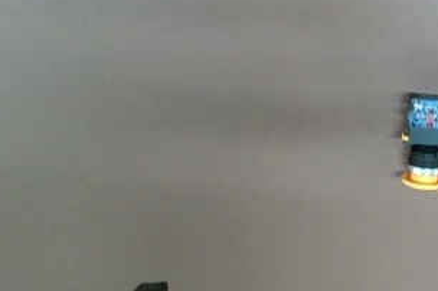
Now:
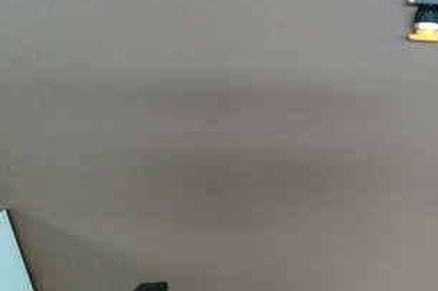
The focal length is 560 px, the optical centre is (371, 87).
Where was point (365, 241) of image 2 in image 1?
out of view
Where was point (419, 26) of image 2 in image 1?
[415, 171]
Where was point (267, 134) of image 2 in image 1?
[232, 276]
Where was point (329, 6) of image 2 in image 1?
[305, 134]
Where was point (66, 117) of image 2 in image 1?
out of view
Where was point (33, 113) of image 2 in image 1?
out of view
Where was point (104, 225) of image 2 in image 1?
out of view
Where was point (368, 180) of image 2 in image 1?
out of view
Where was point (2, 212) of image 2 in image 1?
out of view
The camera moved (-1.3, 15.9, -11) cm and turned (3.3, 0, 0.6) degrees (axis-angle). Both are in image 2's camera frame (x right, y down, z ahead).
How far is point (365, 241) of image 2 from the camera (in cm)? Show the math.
Same point in image 1: out of view, so can't triangulate
Estimated depth ≈ 64.1 cm
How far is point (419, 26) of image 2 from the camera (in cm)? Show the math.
Same point in image 1: (415, 171)
Lens distortion: small
With the camera's turn undone = (415, 171) rotated by (-3.3, 0, -0.6) degrees = (417, 204)
Parallax in y = 204 − 26 = 178 px
Pixels from centre = 204 − 87 = 117 px
Depth = (focal length × move down − pixels from centre × move ahead) / parallax = (560 × 15.9 − 117 × (-11)) / 178 = (8904 − (-1287)) / 178 = 10191 / 178 = 57.3 cm
